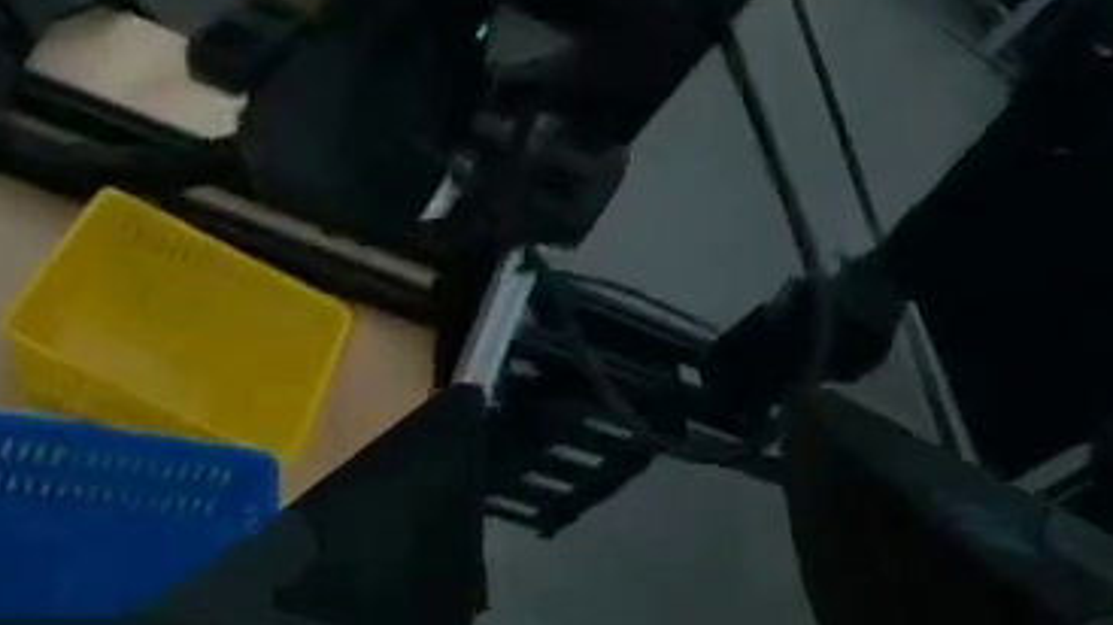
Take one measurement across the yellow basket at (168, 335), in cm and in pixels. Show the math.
Physical span ~ 15.5 cm
Opposite edges: (37, 276), (314, 415)
Span in pixels = sqrt((314 - 37)**2 + (415 - 276)**2) = 310 px
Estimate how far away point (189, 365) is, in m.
0.56
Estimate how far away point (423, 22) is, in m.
0.35
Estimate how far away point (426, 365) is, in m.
0.66
